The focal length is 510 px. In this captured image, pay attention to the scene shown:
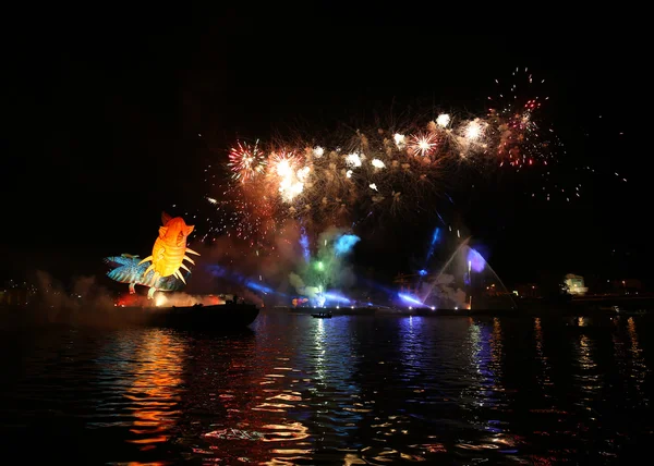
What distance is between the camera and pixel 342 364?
30141mm

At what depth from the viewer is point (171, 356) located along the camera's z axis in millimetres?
34062

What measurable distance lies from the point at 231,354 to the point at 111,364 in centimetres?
871

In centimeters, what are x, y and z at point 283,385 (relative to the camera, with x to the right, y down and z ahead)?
(-184, 654, 2192)

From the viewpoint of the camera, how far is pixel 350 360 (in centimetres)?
3192

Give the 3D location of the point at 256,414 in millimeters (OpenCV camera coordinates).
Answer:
(-2207, 5698, 16109)

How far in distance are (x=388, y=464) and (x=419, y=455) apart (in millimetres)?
1009

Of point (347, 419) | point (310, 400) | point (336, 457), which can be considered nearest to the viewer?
point (336, 457)

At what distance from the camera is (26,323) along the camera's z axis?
78438 millimetres

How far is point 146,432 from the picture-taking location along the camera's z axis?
13.8m

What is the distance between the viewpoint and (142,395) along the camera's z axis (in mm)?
19391

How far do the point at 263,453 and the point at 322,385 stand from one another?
10396mm

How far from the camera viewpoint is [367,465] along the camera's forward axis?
10.9m

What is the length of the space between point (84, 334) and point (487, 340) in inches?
1651

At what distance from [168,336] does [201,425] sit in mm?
43678

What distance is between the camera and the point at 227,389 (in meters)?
20.9

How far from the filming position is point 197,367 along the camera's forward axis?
92.7 ft

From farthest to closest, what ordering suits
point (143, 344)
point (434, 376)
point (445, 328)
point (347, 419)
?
point (445, 328) > point (143, 344) > point (434, 376) > point (347, 419)

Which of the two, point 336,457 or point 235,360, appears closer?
point 336,457

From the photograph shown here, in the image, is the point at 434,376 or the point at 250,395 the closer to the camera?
the point at 250,395

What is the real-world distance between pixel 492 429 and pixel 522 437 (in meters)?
0.94

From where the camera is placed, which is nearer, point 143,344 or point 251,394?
point 251,394

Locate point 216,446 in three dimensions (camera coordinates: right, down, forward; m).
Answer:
(-2.67, 5.16, 12.36)
